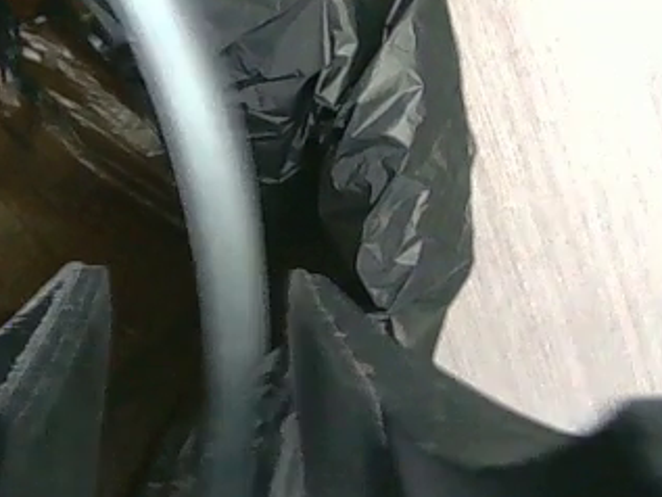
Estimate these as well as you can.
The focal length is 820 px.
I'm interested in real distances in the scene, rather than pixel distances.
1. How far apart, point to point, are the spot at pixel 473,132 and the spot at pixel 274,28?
260 millimetres.
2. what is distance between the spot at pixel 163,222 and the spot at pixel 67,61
96 millimetres.
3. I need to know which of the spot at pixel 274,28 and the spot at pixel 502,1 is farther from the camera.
The spot at pixel 502,1.
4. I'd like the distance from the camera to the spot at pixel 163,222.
417 millimetres.
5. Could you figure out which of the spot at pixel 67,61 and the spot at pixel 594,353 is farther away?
The spot at pixel 594,353.
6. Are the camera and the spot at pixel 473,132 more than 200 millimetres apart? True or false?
True.
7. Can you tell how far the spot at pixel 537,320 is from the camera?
445 millimetres.
